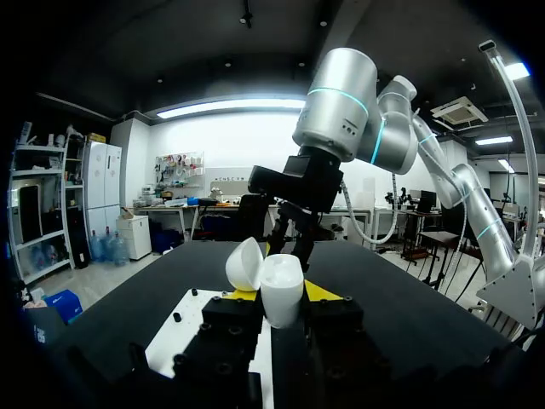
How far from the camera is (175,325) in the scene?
0.188m

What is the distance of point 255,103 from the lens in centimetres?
247.7

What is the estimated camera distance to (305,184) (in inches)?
8.21

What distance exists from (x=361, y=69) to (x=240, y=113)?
11.041 ft

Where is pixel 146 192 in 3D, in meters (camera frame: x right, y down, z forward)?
(-2.655, -0.411, 2.666)

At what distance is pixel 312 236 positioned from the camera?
0.707ft

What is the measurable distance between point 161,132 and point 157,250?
7.903ft

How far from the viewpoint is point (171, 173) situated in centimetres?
288.1

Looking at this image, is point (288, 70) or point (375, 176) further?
point (375, 176)

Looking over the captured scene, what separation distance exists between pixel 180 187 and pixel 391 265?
3414mm

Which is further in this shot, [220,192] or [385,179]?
[385,179]

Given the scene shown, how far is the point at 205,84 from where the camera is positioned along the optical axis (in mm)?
2291

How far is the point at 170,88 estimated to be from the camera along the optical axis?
7.122ft

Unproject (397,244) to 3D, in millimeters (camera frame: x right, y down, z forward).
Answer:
(2237, 607, 3052)

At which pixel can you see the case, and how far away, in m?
[274,285], 0.098 m

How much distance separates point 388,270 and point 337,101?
419 millimetres

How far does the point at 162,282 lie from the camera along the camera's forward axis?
0.311 meters

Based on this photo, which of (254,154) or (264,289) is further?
(254,154)
